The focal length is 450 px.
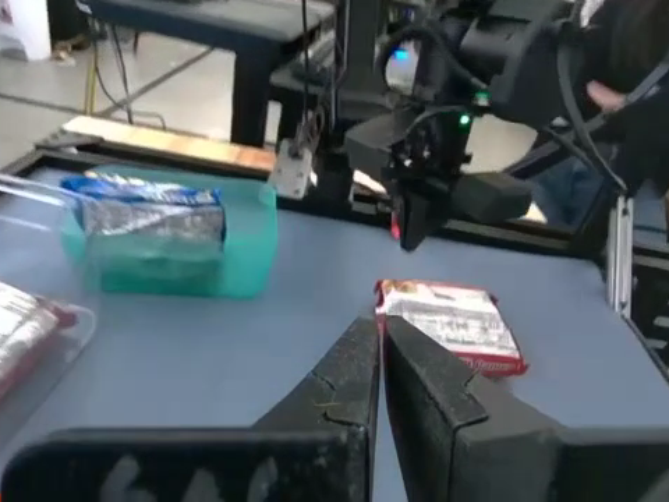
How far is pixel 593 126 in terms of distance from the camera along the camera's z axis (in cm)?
54.8

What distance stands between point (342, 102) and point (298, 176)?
0.524ft

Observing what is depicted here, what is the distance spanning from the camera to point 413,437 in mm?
77

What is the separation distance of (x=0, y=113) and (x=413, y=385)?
327.0 centimetres

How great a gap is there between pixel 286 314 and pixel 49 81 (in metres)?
3.521

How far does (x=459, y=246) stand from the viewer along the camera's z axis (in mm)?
598

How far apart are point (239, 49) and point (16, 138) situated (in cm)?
212.6

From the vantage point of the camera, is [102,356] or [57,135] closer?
[102,356]

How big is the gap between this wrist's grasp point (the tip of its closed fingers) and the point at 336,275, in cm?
38.8

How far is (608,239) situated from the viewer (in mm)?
563

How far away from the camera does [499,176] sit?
1.196 ft

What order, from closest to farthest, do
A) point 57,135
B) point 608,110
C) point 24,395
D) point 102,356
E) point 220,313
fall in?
point 24,395 < point 102,356 < point 220,313 < point 608,110 < point 57,135

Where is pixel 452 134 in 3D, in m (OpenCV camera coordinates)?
(0.095, -0.094, 0.363)

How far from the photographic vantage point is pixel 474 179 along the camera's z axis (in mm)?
353

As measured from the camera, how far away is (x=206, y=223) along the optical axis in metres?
0.388

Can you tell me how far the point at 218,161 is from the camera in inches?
26.17

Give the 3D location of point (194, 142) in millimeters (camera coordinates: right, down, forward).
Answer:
(-218, -168, 704)

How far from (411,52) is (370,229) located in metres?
0.258

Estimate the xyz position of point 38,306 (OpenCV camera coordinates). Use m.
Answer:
(-0.223, 0.041, 0.339)

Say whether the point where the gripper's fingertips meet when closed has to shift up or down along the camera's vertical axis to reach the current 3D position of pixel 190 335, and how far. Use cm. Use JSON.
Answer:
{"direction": "down", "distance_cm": 5.2}

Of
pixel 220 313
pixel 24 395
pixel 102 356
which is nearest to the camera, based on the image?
pixel 24 395

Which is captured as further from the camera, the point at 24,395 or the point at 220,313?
the point at 220,313

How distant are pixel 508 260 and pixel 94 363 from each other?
488 millimetres

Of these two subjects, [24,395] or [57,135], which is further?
[57,135]

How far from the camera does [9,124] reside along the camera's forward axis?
98.37 inches

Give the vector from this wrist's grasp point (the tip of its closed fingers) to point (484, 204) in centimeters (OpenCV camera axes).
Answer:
(10.0, -5.5, 22.6)

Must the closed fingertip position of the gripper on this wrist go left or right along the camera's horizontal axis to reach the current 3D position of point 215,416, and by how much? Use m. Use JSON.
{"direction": "left", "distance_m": 0.098}
